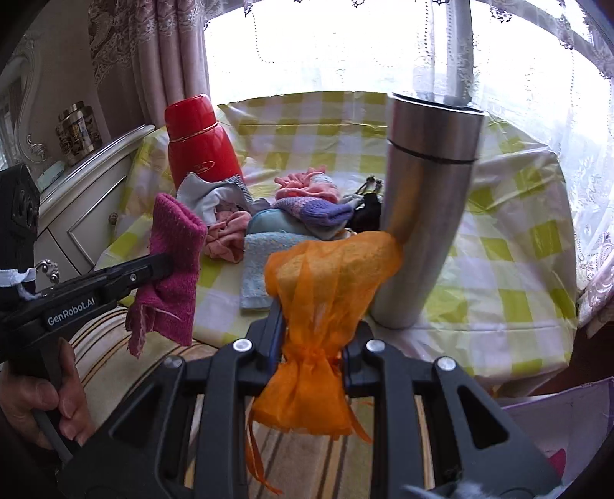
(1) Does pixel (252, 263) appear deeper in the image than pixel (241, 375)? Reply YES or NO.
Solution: YES.
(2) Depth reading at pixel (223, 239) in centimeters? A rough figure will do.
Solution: 32
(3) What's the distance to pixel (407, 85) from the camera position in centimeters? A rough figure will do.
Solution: 52
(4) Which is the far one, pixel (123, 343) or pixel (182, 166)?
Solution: pixel (182, 166)
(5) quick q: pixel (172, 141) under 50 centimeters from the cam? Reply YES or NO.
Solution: YES.
